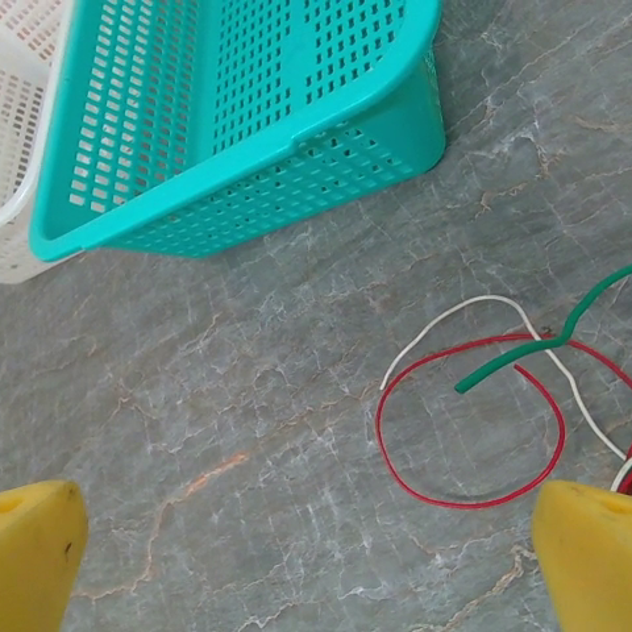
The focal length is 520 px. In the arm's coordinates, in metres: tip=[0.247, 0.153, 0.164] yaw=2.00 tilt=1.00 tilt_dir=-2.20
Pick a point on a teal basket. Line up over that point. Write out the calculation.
Teal basket: at (215, 121)
Going straight down, the gripper lands at: (534, 507)
Gap right in the picture ≈ -0.195 m
Gap up in the picture ≈ 0.287 m
Picture right, in the arm's axes = (cos(yaw), sin(yaw)) = (cos(2.00), sin(2.00)) = (-0.416, 0.909)
Picture up, in the arm's axes = (-sin(yaw), cos(yaw)) = (-0.909, -0.416)
Move = gap right · picture right + gap up · picture up = -0.195 · (-0.416, 0.909) + 0.287 · (-0.909, -0.416) = (-0.180, -0.297) m
New position = tip + move = (0.247, 0.153) + (-0.180, -0.297) = (0.067, -0.144) m
Distance to move = √((-0.180)² + (-0.297)²) = 0.347 m
Lined up before moving (within 0.02 m)? 0.347 ≥ 0.02, so no
